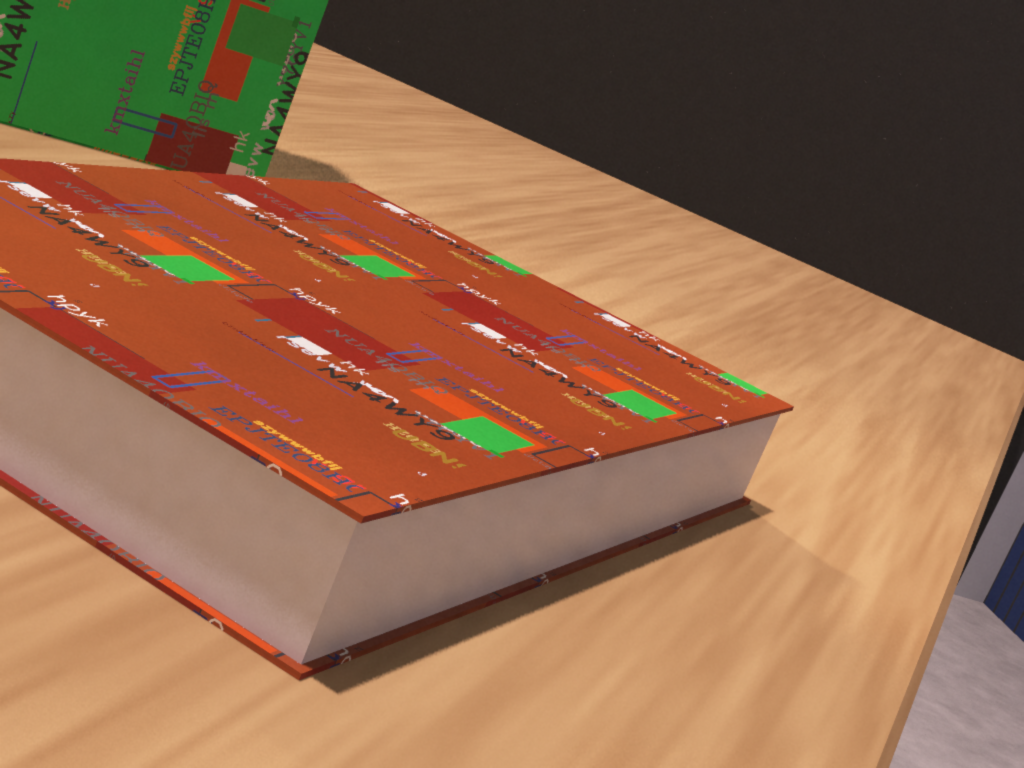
1. Let me know the depth of the point at (435, 271).
(1) 73.9 centimetres
(2) 35.7 centimetres
2
2. Find the difference in distance from the camera, the point at (874, 239) versus the book at pixel (334, 406).
(1) 51.8 centimetres
(2) 103.6 centimetres
1
3. How far off is the point at (942, 729) from whoever took this picture?
(1) 306.5 centimetres
(2) 566.9 centimetres
1
4. need distance the book at pixel (334, 406) to the point at (673, 146)
(1) 31.3 centimetres
(2) 56.2 centimetres
2
5. what is distance between the point at (435, 271) and the point at (942, 729)
(1) 288.5 centimetres
(2) 140.4 centimetres
(3) 33.2 centimetres
(4) 68.3 centimetres
1
6. What is the distance between the camera and the point at (673, 146)?
(1) 157.5 centimetres
(2) 79.1 centimetres
(3) 39.7 centimetres
(4) 313.9 centimetres
2
7. How far is it from the point at (825, 494) over to the point at (637, 539)?
(1) 21.5 centimetres
(2) 10.1 centimetres
2
